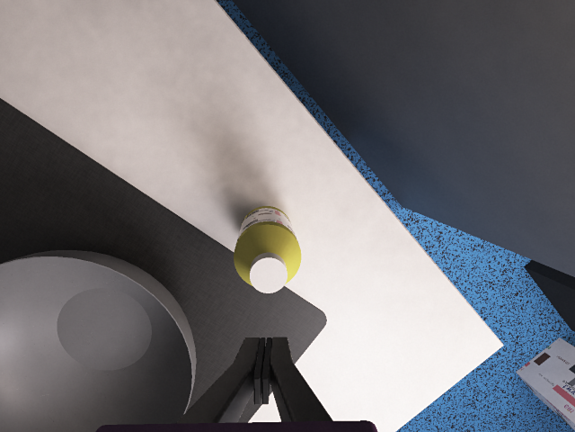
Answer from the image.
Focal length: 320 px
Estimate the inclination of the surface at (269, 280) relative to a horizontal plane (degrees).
0 deg.

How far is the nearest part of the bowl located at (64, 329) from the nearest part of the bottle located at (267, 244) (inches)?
3.2 inches.

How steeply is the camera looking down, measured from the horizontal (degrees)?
77 deg.

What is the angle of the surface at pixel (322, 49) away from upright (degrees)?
0 deg.

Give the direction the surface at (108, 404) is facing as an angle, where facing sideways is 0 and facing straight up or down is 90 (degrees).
57 deg.

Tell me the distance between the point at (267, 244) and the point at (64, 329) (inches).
12.1 inches.

